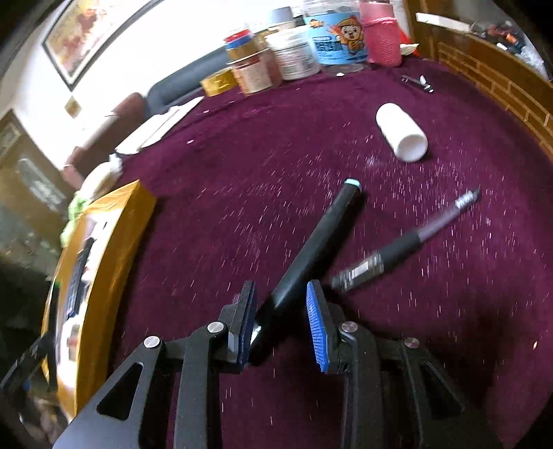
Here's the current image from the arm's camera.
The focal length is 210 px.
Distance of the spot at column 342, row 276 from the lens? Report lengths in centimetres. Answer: Approx. 12.5 cm.
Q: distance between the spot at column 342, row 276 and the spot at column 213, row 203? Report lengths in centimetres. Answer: Approx. 14.3 cm.
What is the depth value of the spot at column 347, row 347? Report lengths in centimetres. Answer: Approx. 7.0 cm.
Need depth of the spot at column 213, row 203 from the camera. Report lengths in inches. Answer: Approx. 8.1 in.
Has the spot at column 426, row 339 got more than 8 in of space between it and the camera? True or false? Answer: False.
